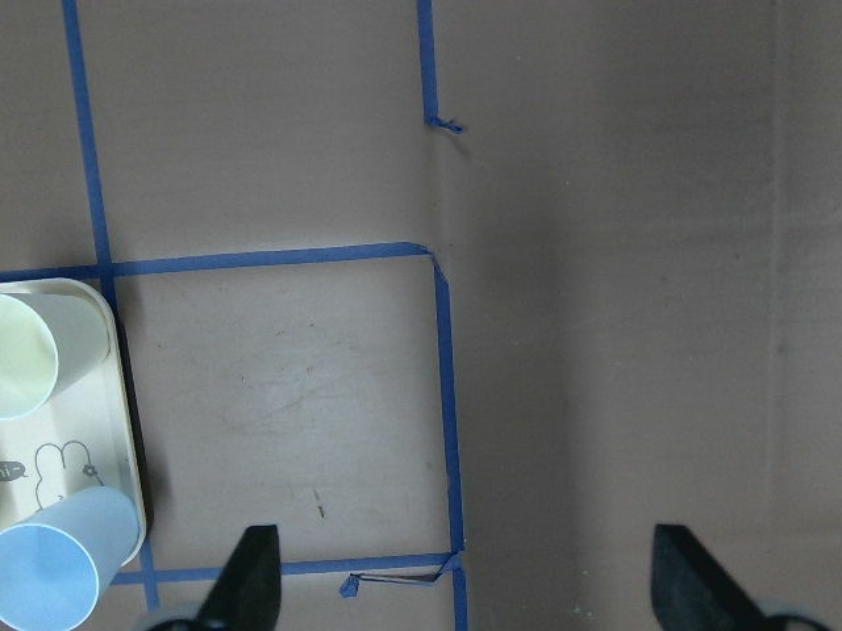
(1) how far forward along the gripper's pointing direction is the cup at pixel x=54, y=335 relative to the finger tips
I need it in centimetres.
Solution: 20.9 centimetres
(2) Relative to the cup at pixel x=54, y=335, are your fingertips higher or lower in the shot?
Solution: Lower
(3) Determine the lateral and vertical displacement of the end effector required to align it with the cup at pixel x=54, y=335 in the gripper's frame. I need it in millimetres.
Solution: Left: 237 millimetres / up: 23 millimetres
